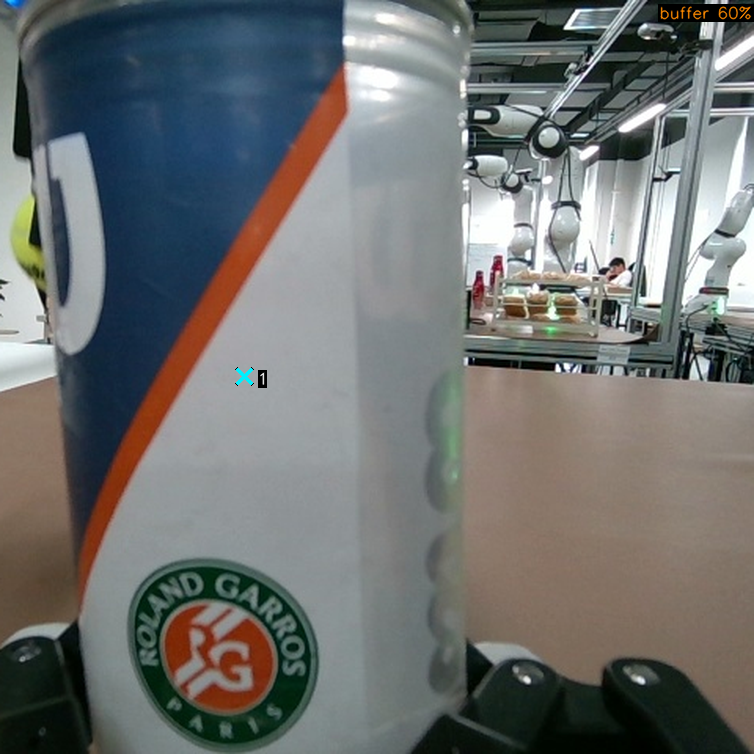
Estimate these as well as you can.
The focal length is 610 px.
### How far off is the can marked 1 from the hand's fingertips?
~4.1 inches

